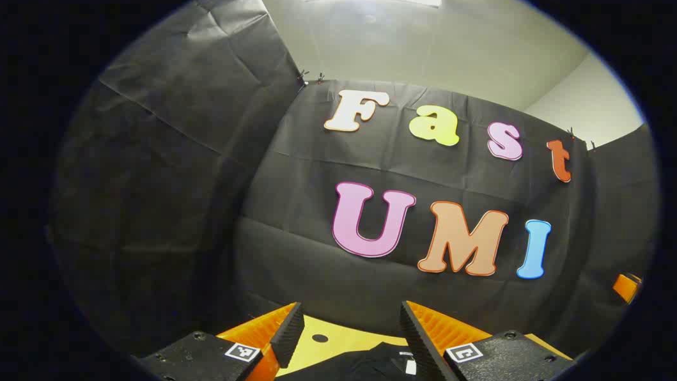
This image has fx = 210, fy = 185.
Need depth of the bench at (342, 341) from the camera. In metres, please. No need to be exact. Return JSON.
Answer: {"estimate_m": 0.47}
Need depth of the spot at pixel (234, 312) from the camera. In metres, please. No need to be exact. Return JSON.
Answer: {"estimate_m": 0.66}
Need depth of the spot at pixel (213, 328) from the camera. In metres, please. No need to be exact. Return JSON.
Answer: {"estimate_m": 0.53}
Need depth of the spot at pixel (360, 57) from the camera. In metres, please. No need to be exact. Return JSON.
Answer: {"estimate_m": 1.02}
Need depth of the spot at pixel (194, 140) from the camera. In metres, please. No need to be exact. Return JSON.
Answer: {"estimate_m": 0.50}
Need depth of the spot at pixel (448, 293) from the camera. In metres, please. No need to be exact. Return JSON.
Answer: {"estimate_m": 0.58}
